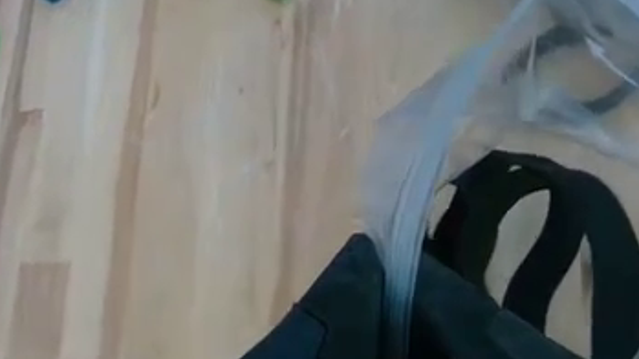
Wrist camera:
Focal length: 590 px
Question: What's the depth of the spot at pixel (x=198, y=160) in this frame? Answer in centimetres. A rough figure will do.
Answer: Roughly 31 cm from the viewpoint.

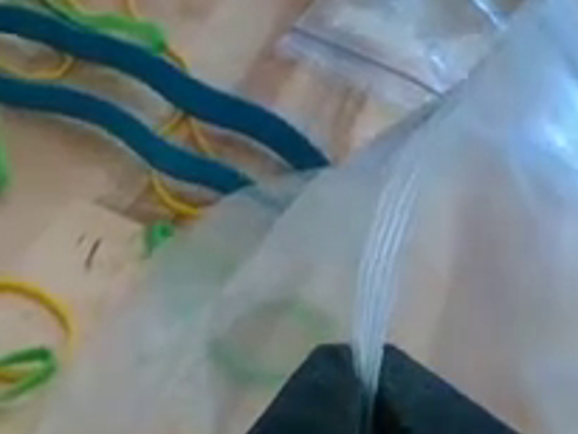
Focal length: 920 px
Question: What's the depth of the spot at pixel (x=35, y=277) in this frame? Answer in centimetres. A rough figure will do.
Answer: Roughly 28 cm from the viewpoint.

